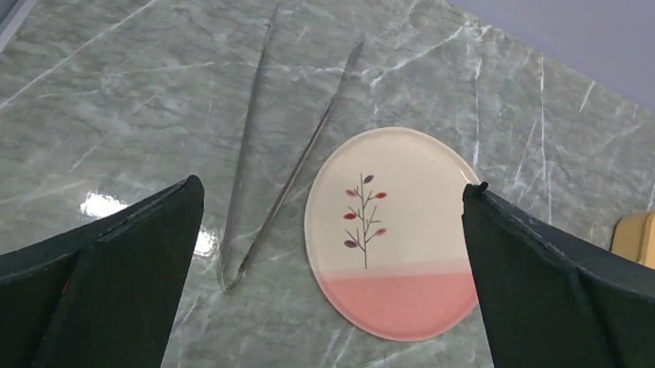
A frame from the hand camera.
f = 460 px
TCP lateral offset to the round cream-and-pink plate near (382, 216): right 0.037 m
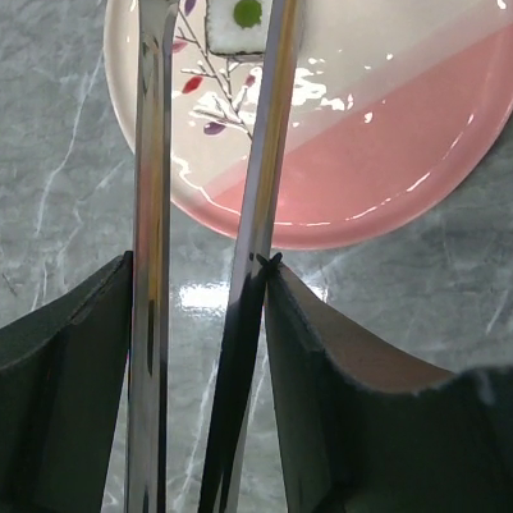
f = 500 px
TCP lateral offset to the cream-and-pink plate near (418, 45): right 0.097 m
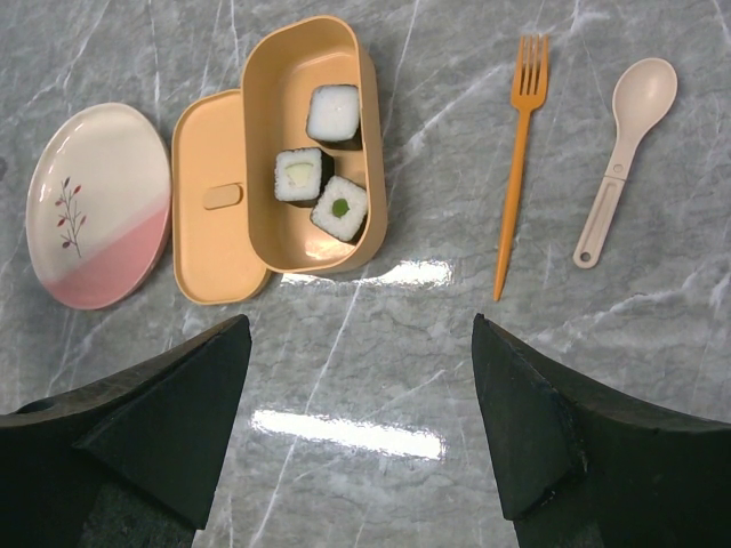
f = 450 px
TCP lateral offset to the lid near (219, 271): left 0.129 m
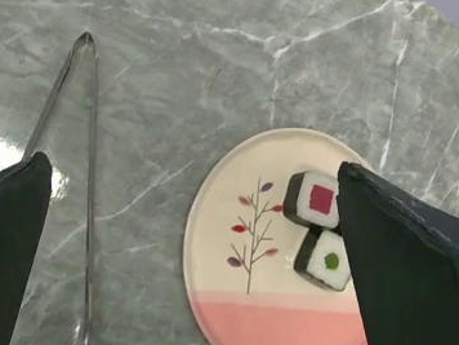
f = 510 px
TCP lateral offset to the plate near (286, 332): right 0.066 m
